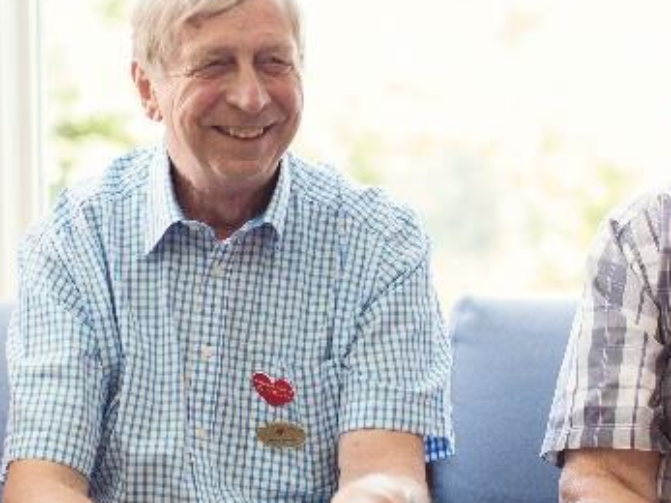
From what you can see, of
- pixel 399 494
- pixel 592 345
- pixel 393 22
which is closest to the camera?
pixel 399 494

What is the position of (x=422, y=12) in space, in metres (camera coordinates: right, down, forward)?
(0.16, -0.44, 3.30)

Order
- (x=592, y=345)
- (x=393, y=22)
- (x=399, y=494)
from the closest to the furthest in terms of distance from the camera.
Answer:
(x=399, y=494), (x=592, y=345), (x=393, y=22)

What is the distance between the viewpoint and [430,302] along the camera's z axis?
7.76 ft

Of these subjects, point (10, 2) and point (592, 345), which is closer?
point (592, 345)

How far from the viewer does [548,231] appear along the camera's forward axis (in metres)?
3.36

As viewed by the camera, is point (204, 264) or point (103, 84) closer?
point (204, 264)

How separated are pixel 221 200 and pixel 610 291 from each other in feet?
1.73

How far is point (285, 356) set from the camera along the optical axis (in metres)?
2.33

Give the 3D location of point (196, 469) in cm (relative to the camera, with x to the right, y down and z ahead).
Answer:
(-18, 28, 229)

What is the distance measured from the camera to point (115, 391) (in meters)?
2.34

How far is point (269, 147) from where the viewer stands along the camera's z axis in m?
2.32

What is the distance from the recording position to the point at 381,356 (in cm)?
227

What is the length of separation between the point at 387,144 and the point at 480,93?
197 mm

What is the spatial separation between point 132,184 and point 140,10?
9.7 inches

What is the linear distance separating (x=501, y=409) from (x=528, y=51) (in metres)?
0.84

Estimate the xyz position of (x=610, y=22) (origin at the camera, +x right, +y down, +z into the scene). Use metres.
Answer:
(0.50, -0.42, 3.25)

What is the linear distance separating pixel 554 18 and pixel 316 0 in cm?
44

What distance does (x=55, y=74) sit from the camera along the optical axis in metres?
3.43

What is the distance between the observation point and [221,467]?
2297mm

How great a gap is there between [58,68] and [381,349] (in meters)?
1.38

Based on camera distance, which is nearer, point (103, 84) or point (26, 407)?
point (26, 407)

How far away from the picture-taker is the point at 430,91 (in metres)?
3.31
